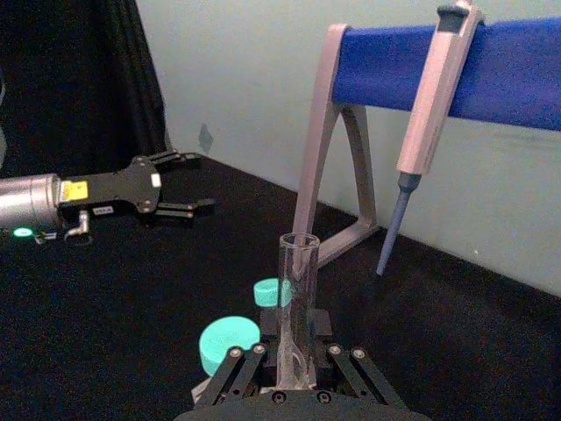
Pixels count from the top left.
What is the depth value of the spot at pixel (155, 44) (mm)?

845 mm

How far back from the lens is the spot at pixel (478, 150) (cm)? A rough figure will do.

38 cm

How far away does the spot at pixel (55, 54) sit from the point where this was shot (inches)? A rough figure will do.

31 in

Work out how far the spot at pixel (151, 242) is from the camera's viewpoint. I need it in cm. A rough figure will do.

51 cm

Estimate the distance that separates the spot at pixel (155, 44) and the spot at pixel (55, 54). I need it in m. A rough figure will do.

0.22 m

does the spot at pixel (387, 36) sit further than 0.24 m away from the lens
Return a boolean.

True

